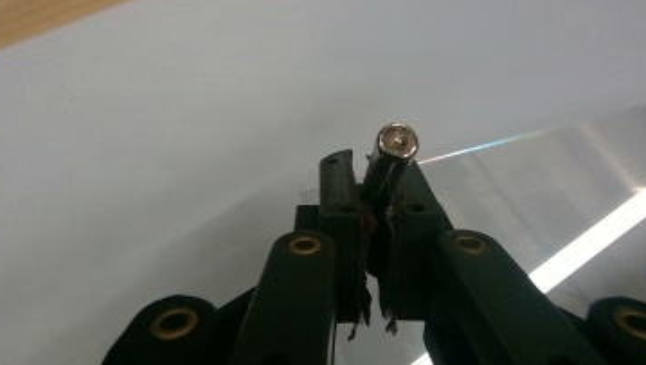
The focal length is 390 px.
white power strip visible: no
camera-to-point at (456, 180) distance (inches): 6.4
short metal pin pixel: (394, 148)
